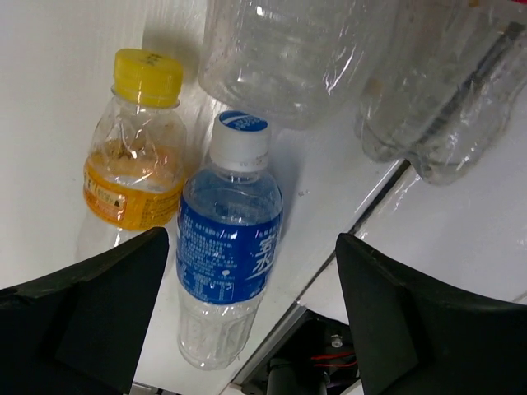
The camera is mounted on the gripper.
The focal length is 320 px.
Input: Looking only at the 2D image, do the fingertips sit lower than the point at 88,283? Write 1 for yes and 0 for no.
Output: 0
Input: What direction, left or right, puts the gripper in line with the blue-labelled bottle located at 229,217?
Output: left
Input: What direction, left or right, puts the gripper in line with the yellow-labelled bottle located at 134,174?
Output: left
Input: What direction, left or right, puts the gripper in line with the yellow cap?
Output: left
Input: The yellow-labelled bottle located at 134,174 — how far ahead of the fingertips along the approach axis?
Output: 3.5cm
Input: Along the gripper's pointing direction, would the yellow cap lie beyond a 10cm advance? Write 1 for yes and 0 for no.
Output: 0
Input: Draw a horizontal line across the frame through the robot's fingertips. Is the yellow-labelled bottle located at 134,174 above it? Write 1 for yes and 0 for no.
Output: 1
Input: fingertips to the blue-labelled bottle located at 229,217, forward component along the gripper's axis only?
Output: 1.8cm
